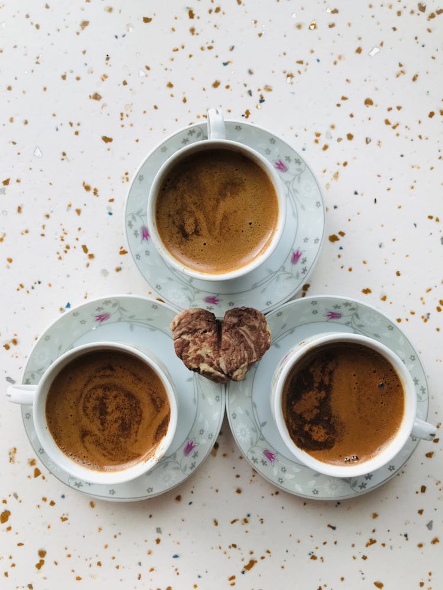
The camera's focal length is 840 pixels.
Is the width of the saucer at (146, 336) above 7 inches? no
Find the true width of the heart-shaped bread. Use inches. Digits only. 2
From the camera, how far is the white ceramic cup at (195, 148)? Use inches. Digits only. 16
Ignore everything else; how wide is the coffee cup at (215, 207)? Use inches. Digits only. 3
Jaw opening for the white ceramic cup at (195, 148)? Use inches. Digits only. 3
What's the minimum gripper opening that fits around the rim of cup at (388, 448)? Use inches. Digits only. 3
